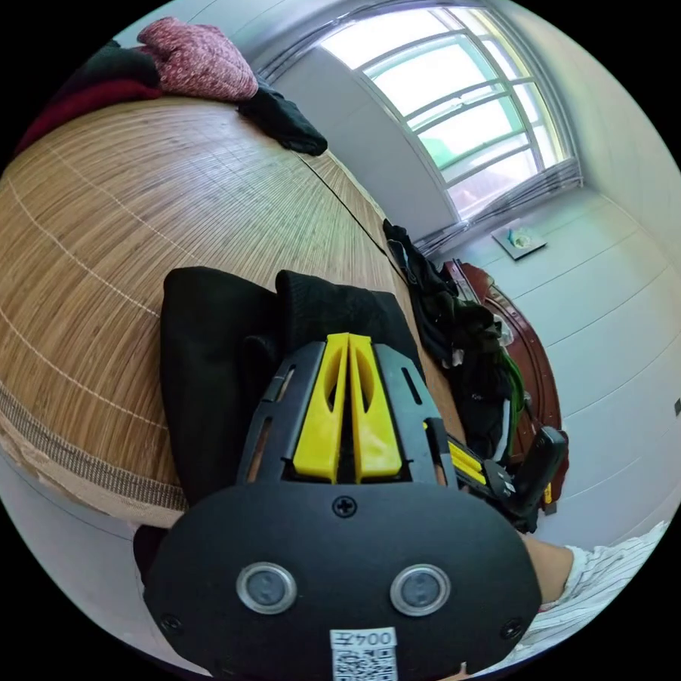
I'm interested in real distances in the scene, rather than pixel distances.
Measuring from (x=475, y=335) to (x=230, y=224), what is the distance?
1.52 meters

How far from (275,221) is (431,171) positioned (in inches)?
176.70

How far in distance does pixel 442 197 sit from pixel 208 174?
4.86 metres

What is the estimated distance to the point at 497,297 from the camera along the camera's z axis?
124.16 inches

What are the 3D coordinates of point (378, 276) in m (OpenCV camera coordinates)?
(0.207, -0.350, 1.114)

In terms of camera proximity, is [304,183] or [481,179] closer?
[304,183]

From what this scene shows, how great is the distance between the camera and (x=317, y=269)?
2.122ft

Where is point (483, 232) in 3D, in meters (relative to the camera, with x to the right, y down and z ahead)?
(3.468, -2.654, 4.048)

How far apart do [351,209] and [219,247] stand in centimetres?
122.4

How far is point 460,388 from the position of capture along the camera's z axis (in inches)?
56.81

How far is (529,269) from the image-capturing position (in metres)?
2.95

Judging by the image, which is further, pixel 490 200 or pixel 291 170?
pixel 490 200

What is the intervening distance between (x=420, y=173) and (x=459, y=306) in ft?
11.92

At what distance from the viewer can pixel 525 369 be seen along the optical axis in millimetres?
2269

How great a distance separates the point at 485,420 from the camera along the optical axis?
1.32 meters

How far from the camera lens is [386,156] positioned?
3.05m

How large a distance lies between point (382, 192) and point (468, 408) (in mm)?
4166

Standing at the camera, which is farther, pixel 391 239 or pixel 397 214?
pixel 397 214

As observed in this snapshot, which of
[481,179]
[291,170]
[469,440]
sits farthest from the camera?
[481,179]

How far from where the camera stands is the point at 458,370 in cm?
149.3

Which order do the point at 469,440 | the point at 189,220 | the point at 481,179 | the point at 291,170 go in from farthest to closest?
the point at 481,179 > the point at 469,440 > the point at 291,170 > the point at 189,220

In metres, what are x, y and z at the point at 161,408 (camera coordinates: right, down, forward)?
(-0.232, 0.086, 0.207)

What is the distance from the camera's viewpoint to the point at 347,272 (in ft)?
2.70
